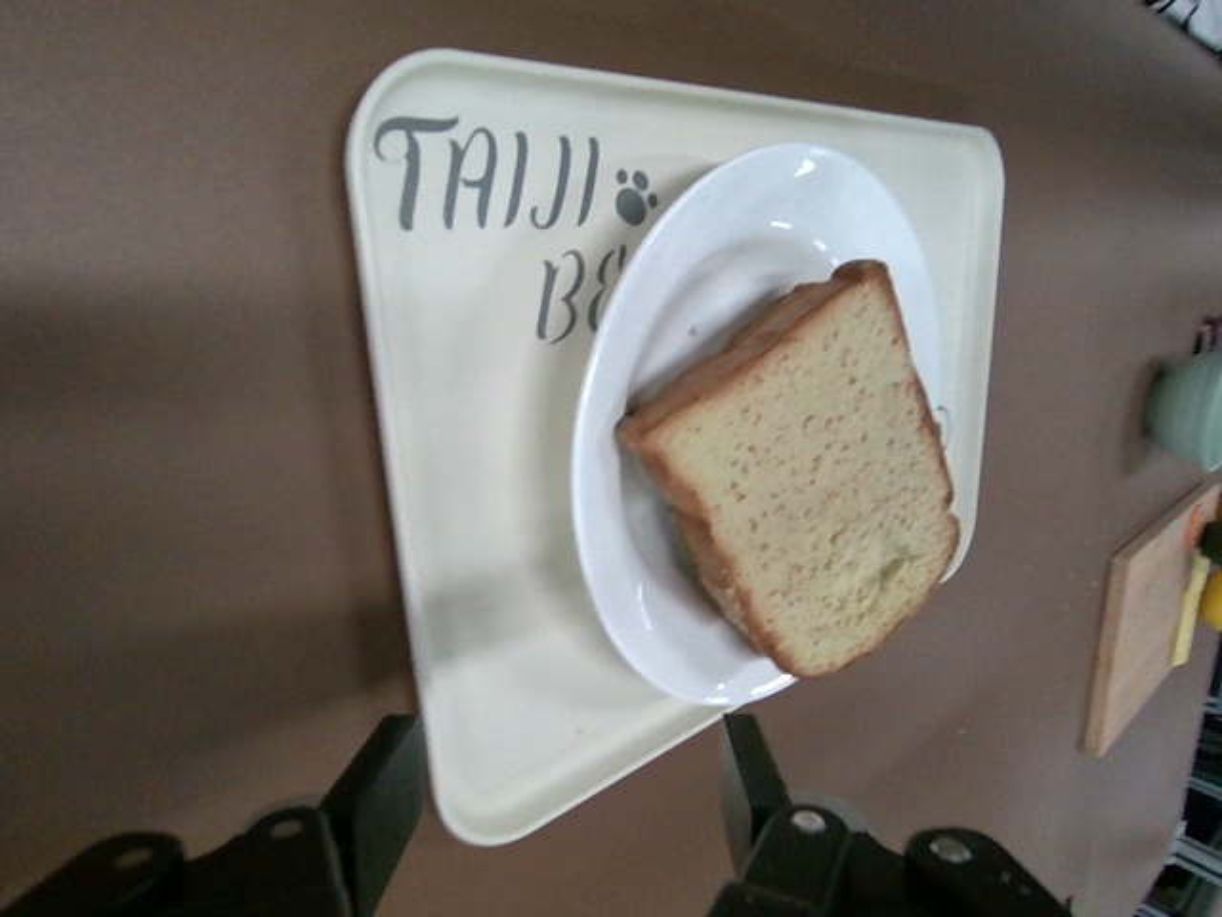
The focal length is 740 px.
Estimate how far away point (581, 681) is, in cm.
29.7
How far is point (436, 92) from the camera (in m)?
0.22
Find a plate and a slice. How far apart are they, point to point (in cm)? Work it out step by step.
Plate: at (787, 211), depth ~ 29.0 cm
Slice: at (795, 459), depth ~ 26.7 cm
Difference across the image ~ 9.8 cm
Depth difference = 29.0 - 26.7 = 2.3 cm
Distance = sqrt(difference across the image**2 + depth difference**2) = sqrt(9.8**2 + 2.3**2) = 10.1 cm
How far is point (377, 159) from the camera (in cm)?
21.1
